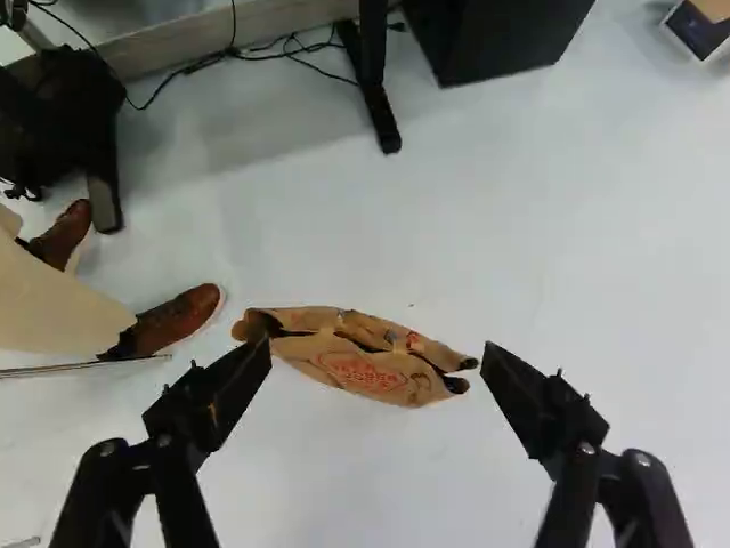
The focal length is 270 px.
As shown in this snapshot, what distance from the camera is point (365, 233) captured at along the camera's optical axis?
2.640 feet

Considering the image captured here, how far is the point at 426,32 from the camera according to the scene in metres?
0.913

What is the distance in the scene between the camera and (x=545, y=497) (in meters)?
0.631

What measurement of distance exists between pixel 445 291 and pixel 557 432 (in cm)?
66.0

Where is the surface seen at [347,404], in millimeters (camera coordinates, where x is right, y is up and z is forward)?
(-69, -297, 684)

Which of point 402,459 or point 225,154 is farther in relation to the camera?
point 225,154

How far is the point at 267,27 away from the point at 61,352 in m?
1.158

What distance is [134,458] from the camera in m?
0.102

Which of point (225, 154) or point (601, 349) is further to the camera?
point (225, 154)

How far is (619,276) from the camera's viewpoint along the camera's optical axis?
2.535ft

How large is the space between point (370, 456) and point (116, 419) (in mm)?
634

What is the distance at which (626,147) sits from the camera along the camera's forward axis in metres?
0.883

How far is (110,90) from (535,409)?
1.227m

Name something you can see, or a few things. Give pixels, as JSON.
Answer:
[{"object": "bag", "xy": [362, 361]}]

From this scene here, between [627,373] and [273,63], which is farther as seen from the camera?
[273,63]

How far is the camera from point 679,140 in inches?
35.16

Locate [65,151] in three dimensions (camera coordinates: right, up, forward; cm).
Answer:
(-85.4, 37.2, 72.3)

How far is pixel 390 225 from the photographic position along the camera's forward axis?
81.1cm
